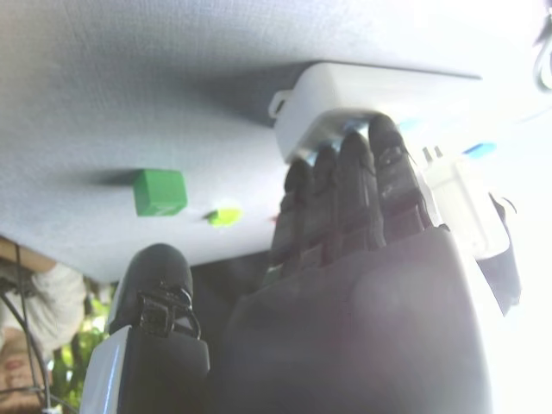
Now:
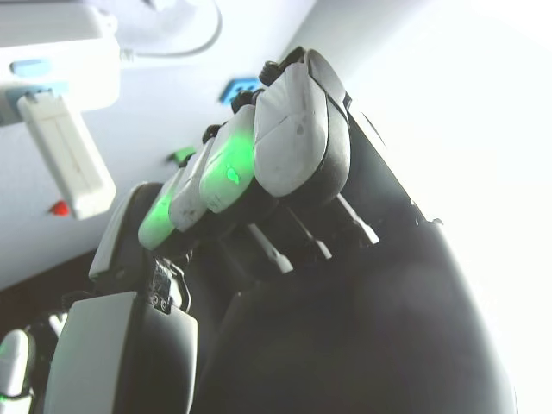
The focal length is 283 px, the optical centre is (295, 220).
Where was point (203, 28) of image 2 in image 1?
[500, 109]
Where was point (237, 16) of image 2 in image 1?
[529, 102]
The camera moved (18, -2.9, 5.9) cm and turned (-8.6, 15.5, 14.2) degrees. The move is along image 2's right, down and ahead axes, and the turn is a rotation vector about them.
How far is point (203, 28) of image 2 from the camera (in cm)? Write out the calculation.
In image 1: (500, 109)
Lens distortion: small
With the camera's turn undone = (500, 109) rotated by (8.6, -15.5, -14.2) degrees = (377, 39)
Shift in x = 377 - 203 = 174 px
Pixels from centre = 377 - 295 = 82 px
Depth = (focal length × move right - pixels from centre × move ahead) / shift = (283 × 18 - 82 × 5.9) / 174 = (5094 - 483.8) / 174 = 4610.2 / 174 = 26.5 cm
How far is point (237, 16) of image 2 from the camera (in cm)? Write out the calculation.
In image 1: (529, 102)
Lens distortion: small
With the camera's turn undone = (529, 102) rotated by (8.6, -15.5, -14.2) degrees = (399, 29)
Shift in x = 399 - 237 = 162 px
Pixels from centre = 399 - 295 = 104 px
Depth = (focal length × move right - pixels from centre × move ahead) / shift = (283 × 18 - 104 × 5.9) / 162 = (5094 - 613.6) / 162 = 4480.4 / 162 = 27.7 cm
